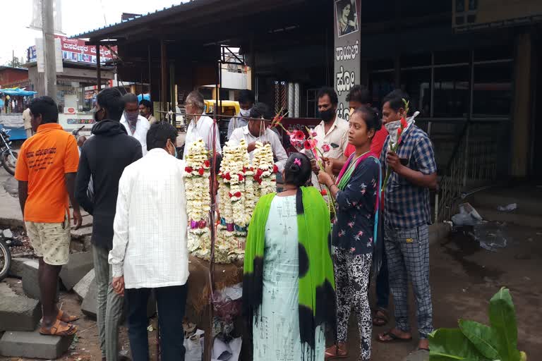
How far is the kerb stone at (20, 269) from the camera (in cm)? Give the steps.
Edges: (11, 260), (33, 260)
Physical size ~ 26.6 cm
Size in pixels = 33 - 11 = 22 px
Focal length ~ 480 px
Distance = focal length * physical size / size in pixels = 480 * 26.6 / 22 = 580.4 cm
